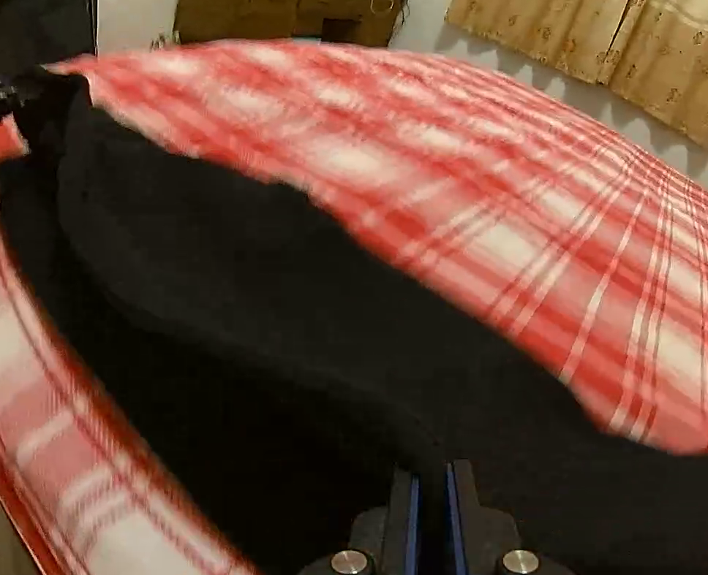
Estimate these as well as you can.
Input: What's the camera's distance to the spot at (276, 262) (centimetres)? No need to be exact. Just the number.
Output: 24
Input: Which is nearer to the camera, would you say: the spot at (314, 280) or the spot at (591, 287)?
Output: spot at (314, 280)
Input: Does the gap between the lens and the spot at (89, 380) exceed 10 cm?
Output: Yes.
Input: Is the spot at (472, 159) or the spot at (430, 185) the nearer one?
Output: spot at (430, 185)
Input: camera to the spot at (160, 23) distance pls
Use centimetres. No need to be exact. Just the number.
Output: 184
Input: Distance between the spot at (276, 262) and the spot at (472, 159) please
Use centimetres. No need to be exact. Just the number.
Output: 32
Input: What is the true 3D distance from the spot at (430, 185) to the spot at (591, 287) (centimetres)? No need to be exact. Just the number.
Output: 16
